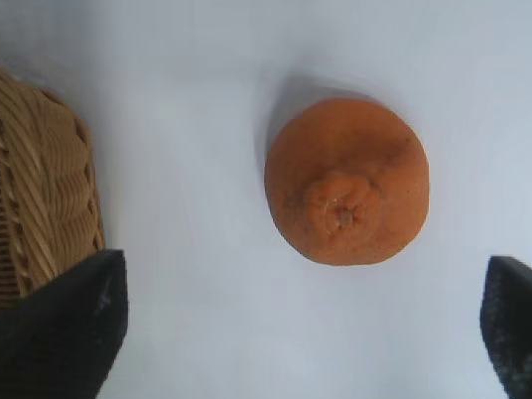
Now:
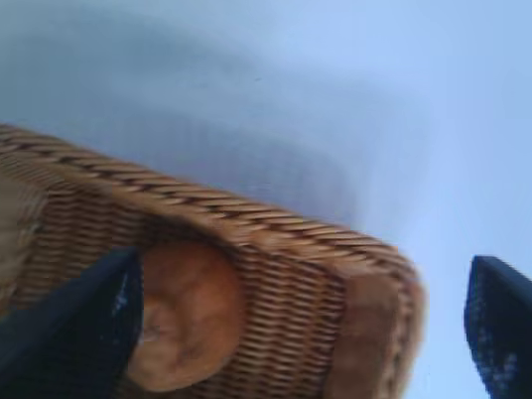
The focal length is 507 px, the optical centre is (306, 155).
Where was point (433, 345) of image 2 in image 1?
[178, 147]
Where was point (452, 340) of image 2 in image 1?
[197, 135]
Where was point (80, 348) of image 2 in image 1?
on the gripper
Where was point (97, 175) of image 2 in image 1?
out of view
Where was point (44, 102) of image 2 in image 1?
out of view
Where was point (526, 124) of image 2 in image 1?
out of view
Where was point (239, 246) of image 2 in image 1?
out of view
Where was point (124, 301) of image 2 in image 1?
on the gripper
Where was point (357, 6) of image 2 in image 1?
out of view
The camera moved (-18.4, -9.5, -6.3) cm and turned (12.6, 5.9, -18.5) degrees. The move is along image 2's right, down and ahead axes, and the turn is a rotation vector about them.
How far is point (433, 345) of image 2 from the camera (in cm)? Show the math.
Match in image 1: (178, 147)
Lens distortion: small
Without the rotation = (178, 147) rotated by (-12.6, -5.9, 18.5) degrees = (111, 208)
Shift in x = 111 − 433 = -322 px
Pixels from centre = 111 − 306 = -195 px
Depth = (focal length × move right − pixels from centre × move ahead) ÷ shift = (507 × (-18.4) − (-195) × (-6.3)) ÷ (-322) = (-9328.8 − 1228.5) ÷ (-322) = -10557.3 ÷ (-322) = 32.8 cm
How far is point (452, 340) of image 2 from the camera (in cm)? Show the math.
Match in image 1: (197, 135)
Lens distortion: small
Without the rotation = (197, 135) rotated by (-12.6, -5.9, 18.5) degrees = (135, 203)
Shift in x = 135 − 452 = -317 px
Pixels from centre = 135 − 306 = -171 px
Depth = (focal length × move right − pixels from centre × move ahead) ÷ shift = (507 × (-18.4) − (-171) × (-6.3)) ÷ (-317) = (-9328.8 − 1077.3) ÷ (-317) = -10406.1 ÷ (-317) = 32.8 cm
